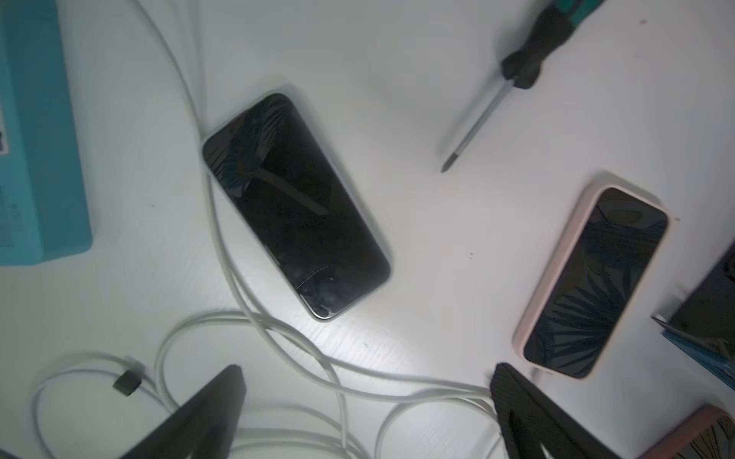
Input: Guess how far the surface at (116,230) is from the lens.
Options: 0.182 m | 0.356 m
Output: 0.182 m
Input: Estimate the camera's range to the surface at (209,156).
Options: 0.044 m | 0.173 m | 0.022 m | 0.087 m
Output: 0.173 m
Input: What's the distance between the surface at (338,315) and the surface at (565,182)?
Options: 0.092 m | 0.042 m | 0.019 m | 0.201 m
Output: 0.201 m
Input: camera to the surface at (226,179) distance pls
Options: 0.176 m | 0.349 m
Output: 0.176 m
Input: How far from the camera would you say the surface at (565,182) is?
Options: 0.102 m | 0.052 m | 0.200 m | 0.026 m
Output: 0.200 m
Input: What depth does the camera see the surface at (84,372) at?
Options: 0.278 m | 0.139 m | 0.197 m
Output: 0.197 m
